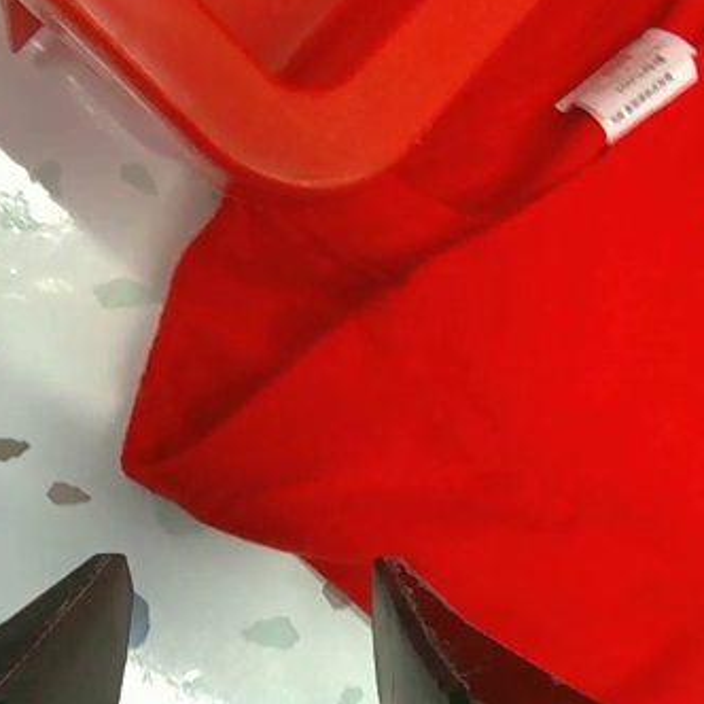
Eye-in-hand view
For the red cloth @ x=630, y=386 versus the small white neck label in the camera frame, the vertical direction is down.
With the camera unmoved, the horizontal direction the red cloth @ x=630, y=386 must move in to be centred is left.
